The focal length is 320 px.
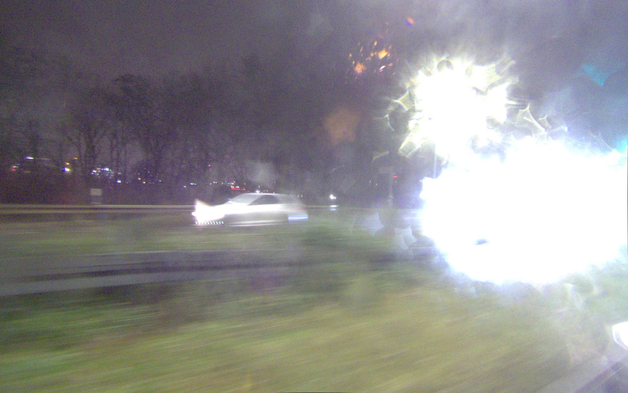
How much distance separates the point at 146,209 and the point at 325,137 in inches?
538

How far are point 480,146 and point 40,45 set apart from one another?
7126 millimetres

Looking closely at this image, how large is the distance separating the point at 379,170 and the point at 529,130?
81.1 feet

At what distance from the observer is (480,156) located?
6.90 meters

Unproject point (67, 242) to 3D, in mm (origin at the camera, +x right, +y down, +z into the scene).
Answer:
(-2151, 358, 2782)

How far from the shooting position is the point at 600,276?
5447 millimetres

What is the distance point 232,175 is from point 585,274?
49.3 ft

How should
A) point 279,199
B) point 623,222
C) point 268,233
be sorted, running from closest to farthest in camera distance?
1. point 268,233
2. point 623,222
3. point 279,199

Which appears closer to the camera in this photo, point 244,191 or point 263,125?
point 244,191

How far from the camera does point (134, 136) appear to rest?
117ft

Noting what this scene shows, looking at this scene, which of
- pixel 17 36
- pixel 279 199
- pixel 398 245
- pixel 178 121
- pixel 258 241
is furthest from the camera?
pixel 178 121

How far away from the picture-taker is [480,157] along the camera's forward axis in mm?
6594

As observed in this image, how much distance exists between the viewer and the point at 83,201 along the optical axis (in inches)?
541

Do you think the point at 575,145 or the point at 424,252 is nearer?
the point at 424,252

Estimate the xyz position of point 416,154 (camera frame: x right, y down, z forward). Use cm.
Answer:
(1359, -581, 4388)

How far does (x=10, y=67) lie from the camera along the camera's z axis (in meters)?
1.37

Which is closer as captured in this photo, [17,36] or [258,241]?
[17,36]

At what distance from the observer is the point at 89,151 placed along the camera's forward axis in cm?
4364

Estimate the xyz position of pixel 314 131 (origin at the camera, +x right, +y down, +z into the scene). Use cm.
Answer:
(-13, -393, 1951)

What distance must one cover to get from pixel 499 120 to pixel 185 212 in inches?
504

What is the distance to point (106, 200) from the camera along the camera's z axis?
45.8 ft

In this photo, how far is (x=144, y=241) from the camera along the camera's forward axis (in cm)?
322

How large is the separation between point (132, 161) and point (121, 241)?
3653cm
